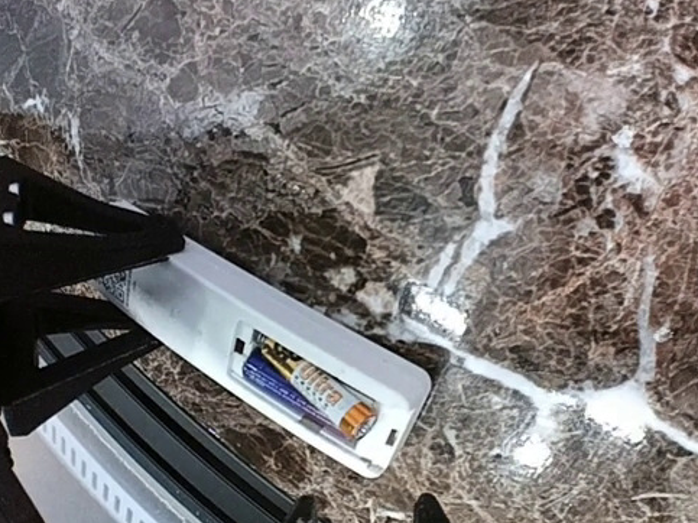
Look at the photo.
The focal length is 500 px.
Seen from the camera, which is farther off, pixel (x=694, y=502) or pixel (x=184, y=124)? Pixel (x=184, y=124), it's more distant.
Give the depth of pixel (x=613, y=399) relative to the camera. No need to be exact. It's about 13 centimetres away.
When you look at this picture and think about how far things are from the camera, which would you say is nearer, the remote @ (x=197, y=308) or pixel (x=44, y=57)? Pretty sure it's the remote @ (x=197, y=308).
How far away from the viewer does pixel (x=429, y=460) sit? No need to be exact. Close to 16 centimetres.
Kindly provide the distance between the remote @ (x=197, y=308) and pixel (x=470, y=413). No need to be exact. Approximately 10 centimetres.
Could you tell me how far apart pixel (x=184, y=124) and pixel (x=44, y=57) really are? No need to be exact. Around 12 centimetres, point to point.
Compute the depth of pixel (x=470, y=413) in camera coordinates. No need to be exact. It's roughly 15 centimetres from the lens.
